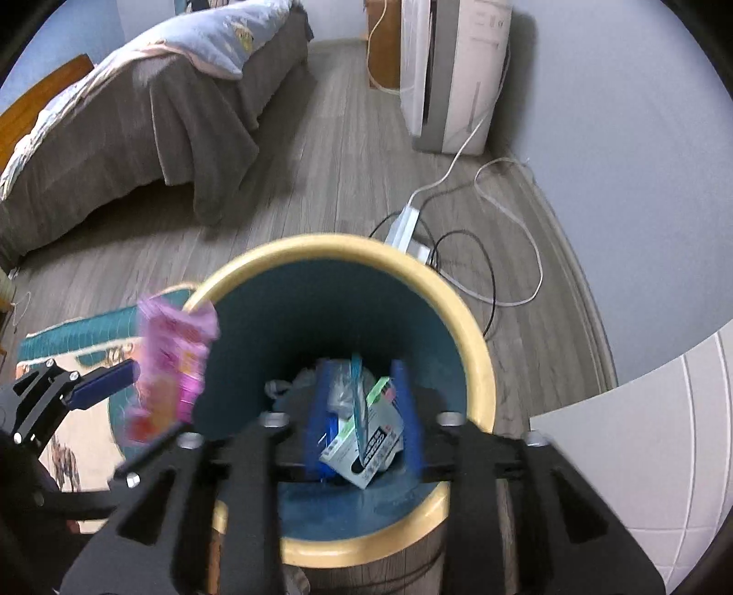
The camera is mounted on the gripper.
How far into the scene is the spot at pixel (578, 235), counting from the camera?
Around 44.2 cm.
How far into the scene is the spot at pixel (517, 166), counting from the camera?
Around 62.5 cm.
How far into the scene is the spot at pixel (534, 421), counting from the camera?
Around 36.3 cm.
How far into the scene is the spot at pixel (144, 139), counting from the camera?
Around 42.3 cm.
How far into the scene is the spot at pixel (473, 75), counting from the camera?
Around 51.9 cm.
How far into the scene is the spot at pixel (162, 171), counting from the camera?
Around 50.9 cm.
